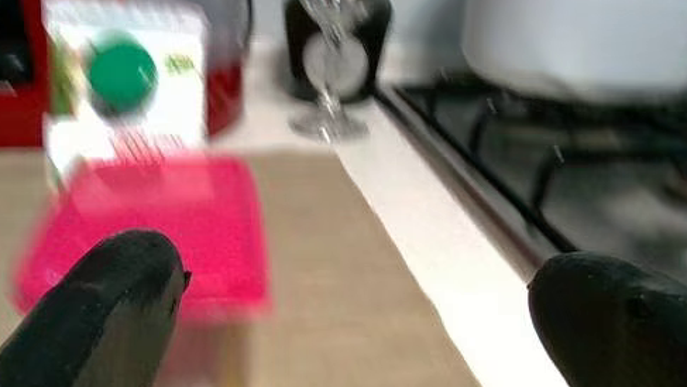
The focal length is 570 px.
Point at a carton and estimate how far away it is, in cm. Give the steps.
Location: (120, 82)
Opposite edges: (51, 86), (203, 83)
Size in pixels = sqrt((203 - 51)**2 + (86 - 83)**2) = 152 px
True size ~ 6.5 cm
Depth = focal length * true size / size in pixels = 570 * 6.5 / 152 = 24.4 cm
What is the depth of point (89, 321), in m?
0.07
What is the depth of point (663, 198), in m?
0.34
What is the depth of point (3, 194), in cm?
33.1
